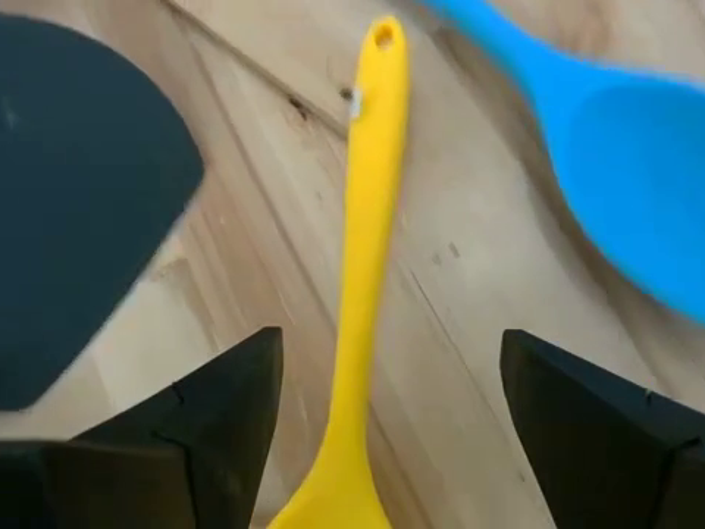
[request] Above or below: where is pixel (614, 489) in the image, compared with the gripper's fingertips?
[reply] below
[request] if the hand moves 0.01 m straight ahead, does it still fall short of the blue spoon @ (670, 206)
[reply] yes
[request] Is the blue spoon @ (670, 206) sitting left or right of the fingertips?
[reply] right
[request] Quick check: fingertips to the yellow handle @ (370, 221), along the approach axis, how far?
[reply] 0.039 m
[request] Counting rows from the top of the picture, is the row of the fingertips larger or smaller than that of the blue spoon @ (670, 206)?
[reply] larger
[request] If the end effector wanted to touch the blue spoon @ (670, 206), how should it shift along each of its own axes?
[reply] right by 0.077 m, then up by 0.026 m, then forward by 0.031 m
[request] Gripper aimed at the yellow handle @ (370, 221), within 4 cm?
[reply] yes
